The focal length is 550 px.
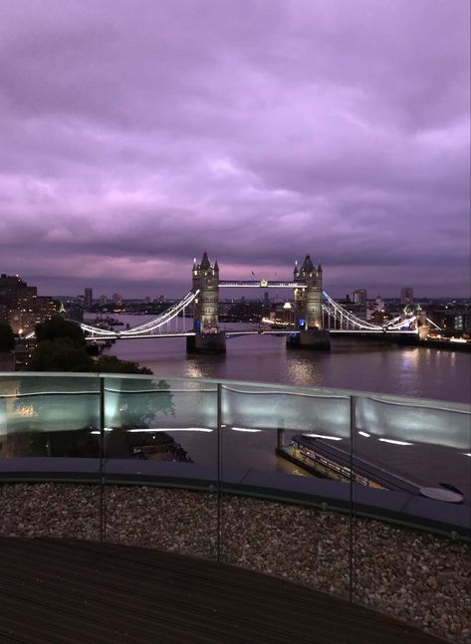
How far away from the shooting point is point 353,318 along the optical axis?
69.2 m

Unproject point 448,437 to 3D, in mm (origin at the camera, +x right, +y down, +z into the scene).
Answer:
(872, 473, 2234)

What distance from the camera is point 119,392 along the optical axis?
3.04 metres

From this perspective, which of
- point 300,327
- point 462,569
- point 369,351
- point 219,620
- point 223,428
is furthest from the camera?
point 300,327

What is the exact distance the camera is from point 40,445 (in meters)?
3.29

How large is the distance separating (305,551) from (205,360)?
1527 inches

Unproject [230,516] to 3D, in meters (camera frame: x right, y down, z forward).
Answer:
(-0.03, 1.03, 2.89)

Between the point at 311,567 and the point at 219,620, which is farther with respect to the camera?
the point at 311,567

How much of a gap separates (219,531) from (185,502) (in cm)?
35

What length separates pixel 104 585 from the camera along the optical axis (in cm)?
220

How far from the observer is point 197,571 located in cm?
234

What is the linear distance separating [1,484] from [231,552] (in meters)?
1.52

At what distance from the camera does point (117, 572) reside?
7.58 feet

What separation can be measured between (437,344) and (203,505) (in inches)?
2318

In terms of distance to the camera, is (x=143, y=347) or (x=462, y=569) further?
(x=143, y=347)

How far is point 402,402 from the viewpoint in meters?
2.31

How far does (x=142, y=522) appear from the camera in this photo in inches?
112

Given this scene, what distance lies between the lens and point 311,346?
54438mm

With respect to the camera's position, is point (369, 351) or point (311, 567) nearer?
point (311, 567)

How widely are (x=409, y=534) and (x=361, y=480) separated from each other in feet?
1.07

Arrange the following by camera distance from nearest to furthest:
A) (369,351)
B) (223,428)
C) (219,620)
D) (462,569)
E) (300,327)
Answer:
(219,620) < (462,569) < (223,428) < (369,351) < (300,327)

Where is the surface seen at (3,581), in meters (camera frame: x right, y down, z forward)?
(-0.93, 1.04, 2.19)

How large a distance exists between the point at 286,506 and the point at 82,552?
1.07 meters
